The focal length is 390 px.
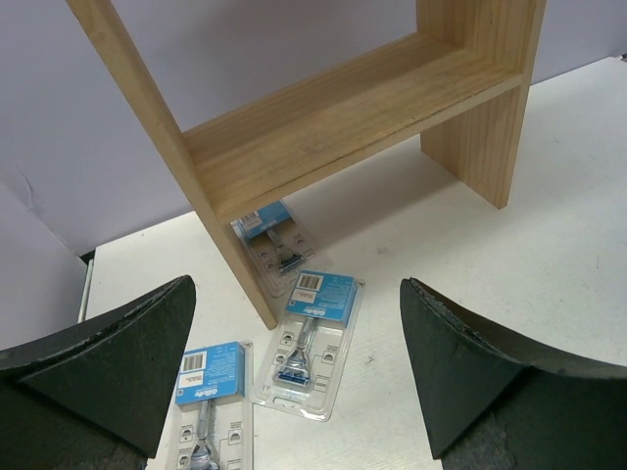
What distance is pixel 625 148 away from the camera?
1.973 feet

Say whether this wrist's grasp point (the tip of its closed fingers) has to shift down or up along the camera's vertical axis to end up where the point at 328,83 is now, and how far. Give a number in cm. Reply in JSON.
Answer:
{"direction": "up", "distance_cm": 22.3}

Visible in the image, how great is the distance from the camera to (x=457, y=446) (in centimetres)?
9.3

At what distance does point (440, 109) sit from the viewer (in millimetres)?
411

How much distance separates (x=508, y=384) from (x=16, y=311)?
66.2cm

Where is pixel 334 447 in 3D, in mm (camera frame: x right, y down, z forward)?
(25, 225, 413)

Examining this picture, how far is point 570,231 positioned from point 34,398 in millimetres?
613

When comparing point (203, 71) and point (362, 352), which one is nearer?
point (362, 352)

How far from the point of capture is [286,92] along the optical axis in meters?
0.52

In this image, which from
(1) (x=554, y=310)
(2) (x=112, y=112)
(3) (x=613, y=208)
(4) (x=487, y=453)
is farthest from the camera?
(2) (x=112, y=112)

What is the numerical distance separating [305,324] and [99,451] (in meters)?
0.43

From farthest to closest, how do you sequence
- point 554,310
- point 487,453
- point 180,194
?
point 180,194, point 554,310, point 487,453

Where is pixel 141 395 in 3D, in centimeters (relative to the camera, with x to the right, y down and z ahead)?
(-4.6, 4.2, 10.2)

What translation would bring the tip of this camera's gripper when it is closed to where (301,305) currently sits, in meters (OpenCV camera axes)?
(-0.009, 0.072, 0.366)

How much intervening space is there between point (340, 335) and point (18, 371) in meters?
0.46

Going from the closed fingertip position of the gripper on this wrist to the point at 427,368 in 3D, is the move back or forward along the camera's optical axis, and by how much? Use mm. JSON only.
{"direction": "back", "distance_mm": 34}

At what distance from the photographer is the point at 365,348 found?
481 millimetres

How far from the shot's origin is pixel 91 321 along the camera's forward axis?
0.10 meters

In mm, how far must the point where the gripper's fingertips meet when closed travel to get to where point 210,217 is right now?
244

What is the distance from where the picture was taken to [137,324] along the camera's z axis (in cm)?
10.0

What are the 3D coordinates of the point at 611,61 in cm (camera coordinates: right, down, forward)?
(60.0, -35.6, 76.1)

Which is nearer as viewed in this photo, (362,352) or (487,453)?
(487,453)

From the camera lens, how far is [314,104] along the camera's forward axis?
1.566ft

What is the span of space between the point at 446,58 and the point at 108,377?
521mm

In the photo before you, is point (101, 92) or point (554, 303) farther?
point (101, 92)

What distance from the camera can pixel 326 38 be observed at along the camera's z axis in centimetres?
59.0

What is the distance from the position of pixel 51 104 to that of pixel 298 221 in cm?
40.6
